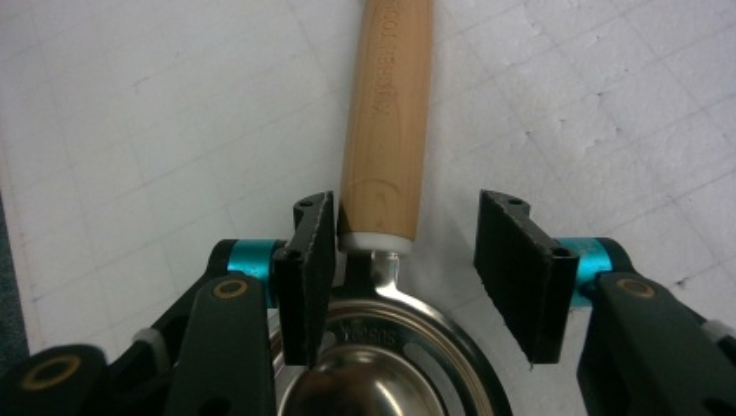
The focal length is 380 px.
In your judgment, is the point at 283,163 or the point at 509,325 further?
the point at 283,163

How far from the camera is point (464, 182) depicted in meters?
0.114

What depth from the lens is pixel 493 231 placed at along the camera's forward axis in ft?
0.275

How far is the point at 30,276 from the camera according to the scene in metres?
0.124

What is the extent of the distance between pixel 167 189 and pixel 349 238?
0.234 ft

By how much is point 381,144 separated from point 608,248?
58 millimetres

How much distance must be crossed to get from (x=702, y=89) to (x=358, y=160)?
0.105m

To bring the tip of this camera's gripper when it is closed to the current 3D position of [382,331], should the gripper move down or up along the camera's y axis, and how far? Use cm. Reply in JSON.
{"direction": "down", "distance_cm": 2.2}

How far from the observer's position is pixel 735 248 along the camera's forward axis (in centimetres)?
10.0

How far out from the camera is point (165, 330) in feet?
0.206

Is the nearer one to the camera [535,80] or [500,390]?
[500,390]

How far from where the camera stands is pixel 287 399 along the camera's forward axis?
0.287ft

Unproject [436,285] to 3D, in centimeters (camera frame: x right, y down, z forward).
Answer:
(2.0, 2.2, 10.7)

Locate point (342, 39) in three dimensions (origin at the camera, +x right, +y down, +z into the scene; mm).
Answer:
(-9, -59, 132)

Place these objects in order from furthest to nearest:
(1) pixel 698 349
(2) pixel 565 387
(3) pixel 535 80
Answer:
1. (3) pixel 535 80
2. (2) pixel 565 387
3. (1) pixel 698 349

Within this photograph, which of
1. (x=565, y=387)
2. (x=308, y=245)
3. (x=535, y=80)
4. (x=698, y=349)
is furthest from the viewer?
(x=535, y=80)

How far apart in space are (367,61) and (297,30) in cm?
4.0

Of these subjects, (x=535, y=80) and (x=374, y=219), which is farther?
(x=535, y=80)

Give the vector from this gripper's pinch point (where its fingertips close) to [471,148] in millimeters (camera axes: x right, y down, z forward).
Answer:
(23, -25, 4)

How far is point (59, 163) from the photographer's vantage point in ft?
0.440

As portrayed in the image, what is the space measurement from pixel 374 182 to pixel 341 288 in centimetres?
2.9

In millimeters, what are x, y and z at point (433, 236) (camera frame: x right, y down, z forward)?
(19, 9, 111)

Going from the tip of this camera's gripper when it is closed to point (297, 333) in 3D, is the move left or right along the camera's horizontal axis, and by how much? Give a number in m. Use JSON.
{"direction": "left", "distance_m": 0.022}

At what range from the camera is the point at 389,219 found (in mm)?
98

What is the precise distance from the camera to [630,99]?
0.113 meters

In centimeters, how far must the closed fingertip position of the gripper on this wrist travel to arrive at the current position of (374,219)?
1.6
